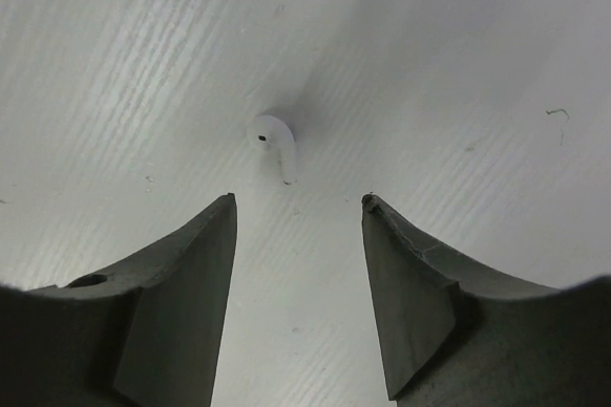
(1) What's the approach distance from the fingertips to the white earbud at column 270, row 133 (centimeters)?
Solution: Approx. 3.5 cm.
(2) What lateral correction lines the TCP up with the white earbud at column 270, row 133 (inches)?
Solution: Something like 0.5 in left.
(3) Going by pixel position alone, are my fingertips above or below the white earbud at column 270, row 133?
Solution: The fingertips appear below the white earbud at column 270, row 133 in the frame.
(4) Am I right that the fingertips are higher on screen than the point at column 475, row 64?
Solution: No.
